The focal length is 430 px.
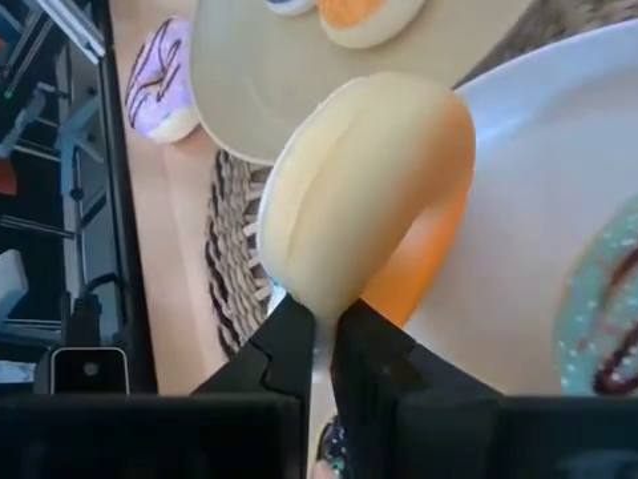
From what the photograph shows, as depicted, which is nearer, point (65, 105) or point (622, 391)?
point (622, 391)

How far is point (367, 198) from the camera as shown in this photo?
88mm

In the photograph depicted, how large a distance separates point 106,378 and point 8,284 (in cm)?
50.9

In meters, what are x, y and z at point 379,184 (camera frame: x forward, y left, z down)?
(0.089, -0.012, -0.011)

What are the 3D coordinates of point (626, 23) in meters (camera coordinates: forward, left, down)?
(0.119, -0.080, -0.056)

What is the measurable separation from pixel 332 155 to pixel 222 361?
0.526 ft

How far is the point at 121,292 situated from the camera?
0.292m

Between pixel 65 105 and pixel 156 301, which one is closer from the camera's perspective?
pixel 156 301

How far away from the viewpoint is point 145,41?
0.288m

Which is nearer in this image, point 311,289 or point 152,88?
point 311,289

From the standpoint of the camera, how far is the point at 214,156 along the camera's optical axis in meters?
0.260

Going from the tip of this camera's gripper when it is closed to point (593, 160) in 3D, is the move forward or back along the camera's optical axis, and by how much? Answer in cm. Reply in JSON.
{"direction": "forward", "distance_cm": 2.3}

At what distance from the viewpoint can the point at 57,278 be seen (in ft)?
6.913

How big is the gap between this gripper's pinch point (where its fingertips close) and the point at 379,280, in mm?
16

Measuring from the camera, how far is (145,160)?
31.6cm

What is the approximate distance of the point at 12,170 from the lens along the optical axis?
79.86 inches

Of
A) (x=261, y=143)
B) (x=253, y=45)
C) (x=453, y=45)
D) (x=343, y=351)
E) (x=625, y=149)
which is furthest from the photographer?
(x=253, y=45)

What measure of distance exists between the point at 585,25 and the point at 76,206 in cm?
242.4

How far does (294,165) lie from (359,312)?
1.35 inches

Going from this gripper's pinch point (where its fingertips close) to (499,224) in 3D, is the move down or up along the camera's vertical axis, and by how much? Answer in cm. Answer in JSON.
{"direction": "up", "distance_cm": 2.3}

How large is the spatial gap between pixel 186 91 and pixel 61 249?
2294 millimetres

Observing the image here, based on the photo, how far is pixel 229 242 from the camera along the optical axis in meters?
0.229

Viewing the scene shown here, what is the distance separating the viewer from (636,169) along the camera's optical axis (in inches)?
4.99

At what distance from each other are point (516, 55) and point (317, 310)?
0.124m

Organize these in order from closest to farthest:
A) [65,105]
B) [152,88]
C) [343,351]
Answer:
[343,351] < [152,88] < [65,105]

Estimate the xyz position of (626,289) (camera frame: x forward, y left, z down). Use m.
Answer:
(0.101, -0.068, 0.011)

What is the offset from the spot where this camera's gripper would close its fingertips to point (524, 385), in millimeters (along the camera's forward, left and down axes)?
(25, -60, 25)
